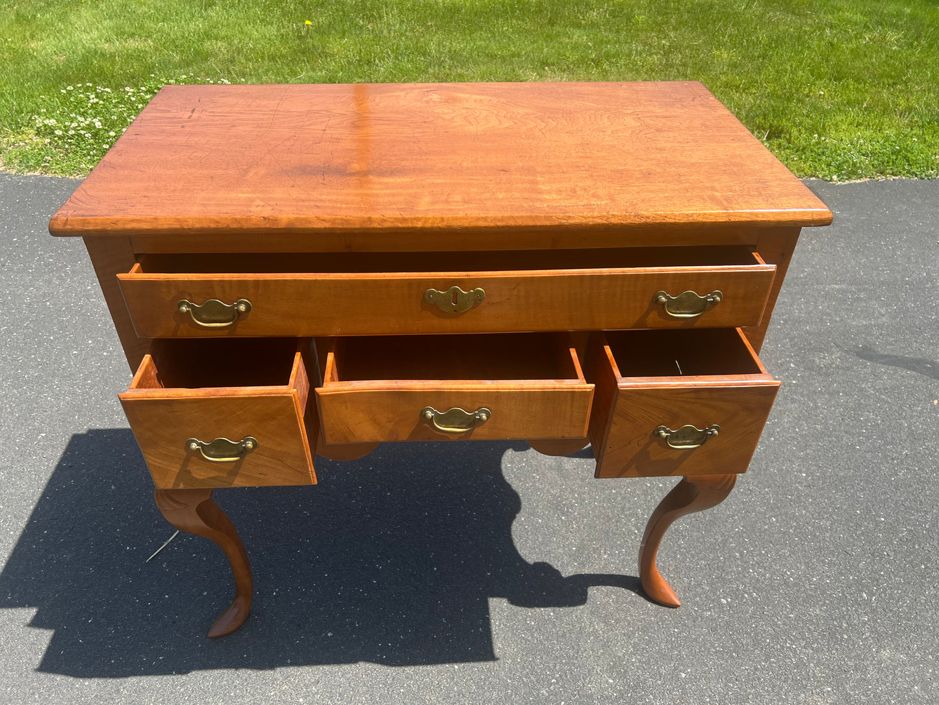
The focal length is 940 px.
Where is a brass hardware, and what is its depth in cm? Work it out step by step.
Location: (214, 312)
Edge pixels: (179, 312), (250, 310)
Apparent span = √((250 - 179)² + (312 - 310)²) = 71 px
Actual span ≈ 8.1 cm
Depth = focal length × actual span / apparent span = 940 × 8.1 / 71 = 107.2 cm
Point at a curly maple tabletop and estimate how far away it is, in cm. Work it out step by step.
Location: (433, 160)
Edge pixels: (78, 189), (776, 160)
Apparent span = √((776 - 78)² + (189 - 160)²) = 699 px
Actual span ≈ 89.8 cm
Depth = focal length × actual span / apparent span = 940 × 89.8 / 699 = 120.8 cm
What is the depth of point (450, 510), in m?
1.551
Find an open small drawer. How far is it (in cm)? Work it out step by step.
Location: (451, 389)
Edge pixels: (316, 391), (592, 385)
Apparent span = √((592 - 316)² + (391 - 385)²) = 276 px
Actual span ≈ 32.2 cm
Depth = focal length × actual span / apparent span = 940 × 32.2 / 276 = 109.7 cm
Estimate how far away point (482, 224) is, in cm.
108.0
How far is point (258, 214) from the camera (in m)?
1.075
